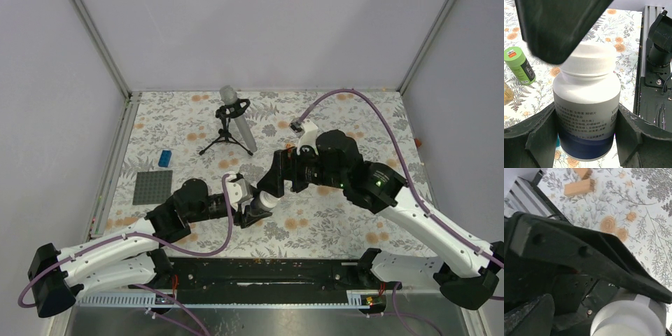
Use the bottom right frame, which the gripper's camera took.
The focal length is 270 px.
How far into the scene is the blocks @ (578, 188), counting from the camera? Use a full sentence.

From where the picture was taken, the blocks @ (578, 188) are about 0.608 meters away.

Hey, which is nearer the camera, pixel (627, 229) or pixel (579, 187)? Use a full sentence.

Measured from the camera, the closer of pixel (627, 229) and pixel (579, 187) is pixel (627, 229).

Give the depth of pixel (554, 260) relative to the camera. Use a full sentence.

The distance between the lens and pixel (554, 260) is 0.175 meters.

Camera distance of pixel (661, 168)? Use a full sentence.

Judging by eye, pixel (661, 168) is 0.488 meters from the camera.

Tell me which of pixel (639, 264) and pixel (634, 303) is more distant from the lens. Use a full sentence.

Out of pixel (639, 264) and pixel (634, 303), the one further from the camera is pixel (639, 264).

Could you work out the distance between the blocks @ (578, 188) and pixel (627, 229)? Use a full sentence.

Measured in 3D, the distance from the blocks @ (578, 188) to pixel (627, 229) is 0.164 meters.

